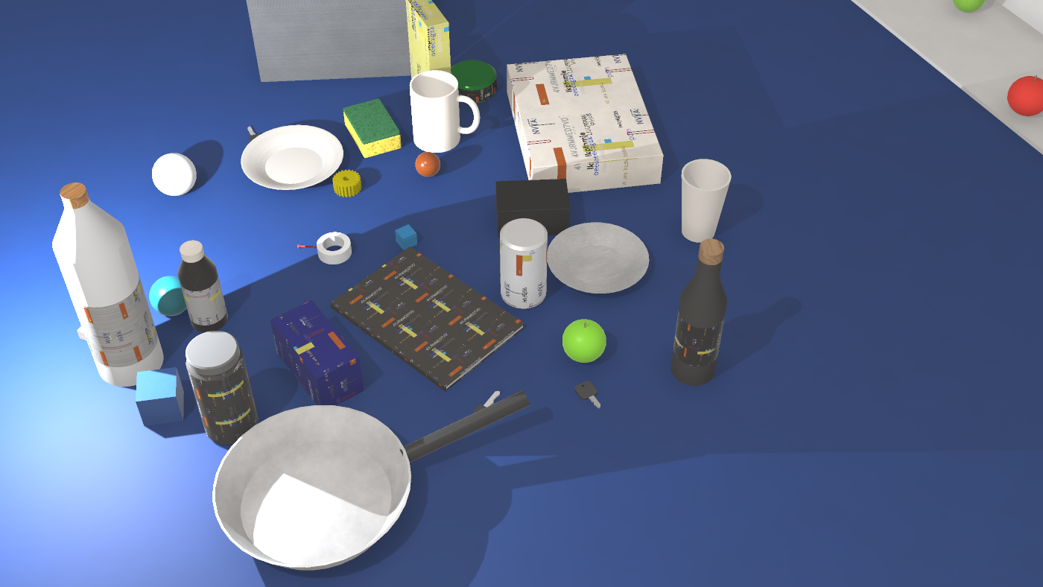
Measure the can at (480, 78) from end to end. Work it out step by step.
Actual size ≈ 7.1 cm
Edges: (458, 86), (496, 73)
Size in the image = √((496 − 458)² + (86 − 73)²) = 40 px
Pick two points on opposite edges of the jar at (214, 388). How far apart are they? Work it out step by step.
Actual size ≈ 6.6 cm
Edges: (194, 394), (248, 380)
Size in the image = √((248 − 194)² + (394 − 380)²) = 56 px
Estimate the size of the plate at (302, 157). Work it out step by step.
Actual size ≈ 16.0 cm
Edges: (241, 157), (342, 157)
Size in the image = 342 − 241 = 101 px
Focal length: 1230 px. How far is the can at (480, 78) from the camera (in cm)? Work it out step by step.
Depth = focal length × actual size ÷ size in the image = 1230 × 7.1 ÷ 40 = 218.3 cm
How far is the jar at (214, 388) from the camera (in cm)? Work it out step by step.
Depth = focal length × actual size ÷ size in the image = 1230 × 6.6 ÷ 56 = 145.0 cm
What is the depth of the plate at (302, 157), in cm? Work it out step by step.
Depth = focal length × actual size ÷ size in the image = 1230 × 16.0 ÷ 101 = 194.9 cm
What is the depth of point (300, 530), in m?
1.50
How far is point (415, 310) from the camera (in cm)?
175.3
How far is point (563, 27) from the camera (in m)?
2.27
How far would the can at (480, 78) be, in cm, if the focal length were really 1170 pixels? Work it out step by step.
Depth = focal length × actual size ÷ size in the image = 1170 × 7.1 ÷ 40 = 207.7 cm
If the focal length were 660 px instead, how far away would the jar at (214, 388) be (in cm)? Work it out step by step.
Depth = focal length × actual size ÷ size in the image = 660 × 6.6 ÷ 56 = 77.8 cm
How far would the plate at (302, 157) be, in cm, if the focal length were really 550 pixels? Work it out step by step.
Depth = focal length × actual size ÷ size in the image = 550 × 16.0 ÷ 101 = 87.1 cm
